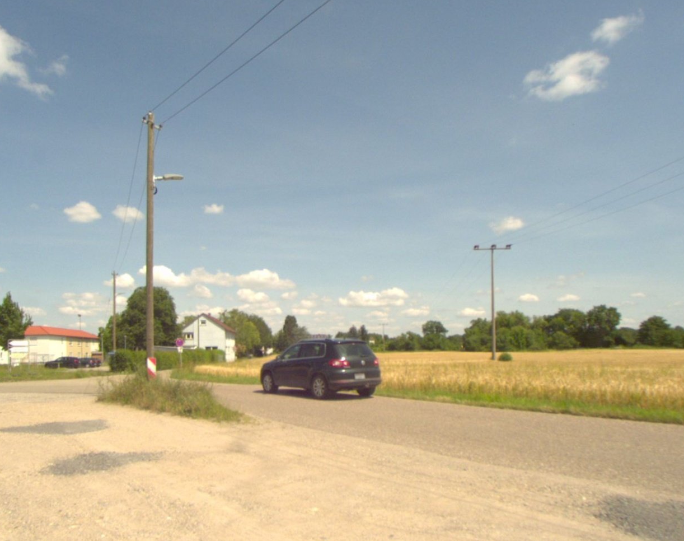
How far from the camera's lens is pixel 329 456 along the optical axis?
7.35 meters

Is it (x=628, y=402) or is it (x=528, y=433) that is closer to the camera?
(x=528, y=433)

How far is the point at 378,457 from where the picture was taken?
7.25 m

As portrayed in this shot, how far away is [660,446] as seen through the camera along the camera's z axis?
7.69 metres

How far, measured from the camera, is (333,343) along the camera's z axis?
1331 cm

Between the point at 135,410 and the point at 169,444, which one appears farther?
the point at 135,410

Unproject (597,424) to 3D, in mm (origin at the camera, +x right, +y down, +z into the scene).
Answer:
(4800, 2972, 10029)

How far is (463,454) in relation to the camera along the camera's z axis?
7280mm

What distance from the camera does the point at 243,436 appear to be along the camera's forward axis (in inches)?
360

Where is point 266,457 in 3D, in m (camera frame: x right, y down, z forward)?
(-1.17, 2.81, 7.28)

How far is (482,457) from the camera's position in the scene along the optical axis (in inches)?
279

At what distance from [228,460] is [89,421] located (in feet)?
18.7

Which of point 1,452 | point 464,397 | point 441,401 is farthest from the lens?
point 464,397

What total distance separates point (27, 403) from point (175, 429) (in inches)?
374

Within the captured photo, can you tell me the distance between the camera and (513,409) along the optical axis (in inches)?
459

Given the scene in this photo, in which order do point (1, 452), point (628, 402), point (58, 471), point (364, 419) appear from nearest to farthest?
point (58, 471), point (1, 452), point (364, 419), point (628, 402)

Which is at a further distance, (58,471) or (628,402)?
(628,402)

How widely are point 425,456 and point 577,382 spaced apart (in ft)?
28.0

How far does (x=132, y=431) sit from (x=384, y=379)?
6119mm

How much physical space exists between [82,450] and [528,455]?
7.00 metres

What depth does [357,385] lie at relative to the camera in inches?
482

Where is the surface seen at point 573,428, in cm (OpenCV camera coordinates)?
(407, 283, 931)

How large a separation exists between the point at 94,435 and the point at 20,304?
3427 centimetres
